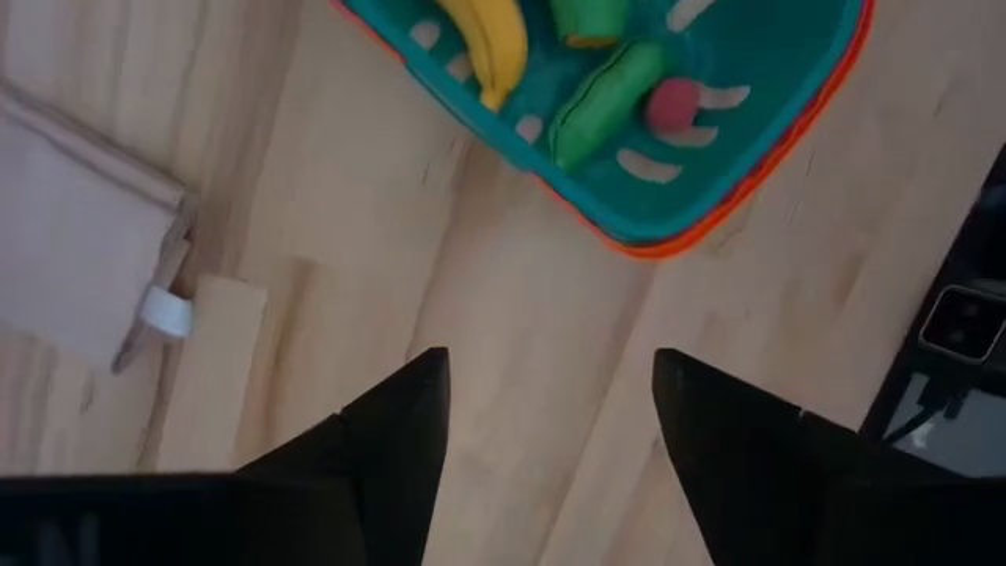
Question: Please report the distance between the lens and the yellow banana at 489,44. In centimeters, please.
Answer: Approximately 26.6 cm.

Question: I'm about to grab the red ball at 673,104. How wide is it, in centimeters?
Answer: Approximately 3.0 cm.

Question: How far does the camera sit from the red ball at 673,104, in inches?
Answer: Approximately 11.4 in.

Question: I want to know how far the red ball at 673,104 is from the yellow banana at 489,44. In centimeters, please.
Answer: Approximately 10.9 cm.

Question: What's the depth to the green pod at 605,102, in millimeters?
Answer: Approximately 286 mm.

